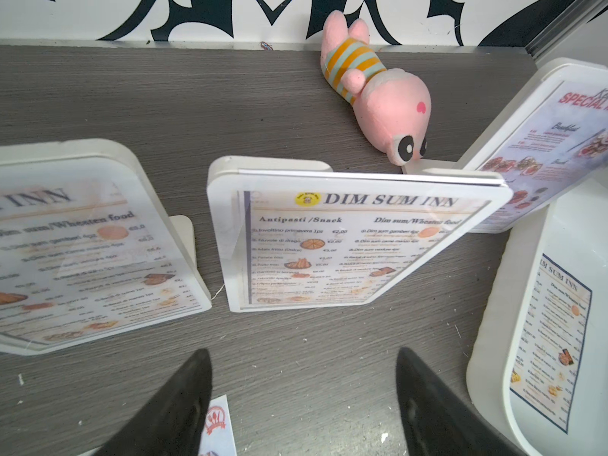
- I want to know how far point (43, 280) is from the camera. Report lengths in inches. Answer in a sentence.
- It's about 6.1 inches away.
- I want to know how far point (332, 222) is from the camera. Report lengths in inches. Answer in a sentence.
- It's about 5.9 inches away.
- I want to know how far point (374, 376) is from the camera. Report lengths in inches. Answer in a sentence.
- It's about 12.0 inches away.
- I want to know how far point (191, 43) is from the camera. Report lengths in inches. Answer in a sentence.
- It's about 15.3 inches away.
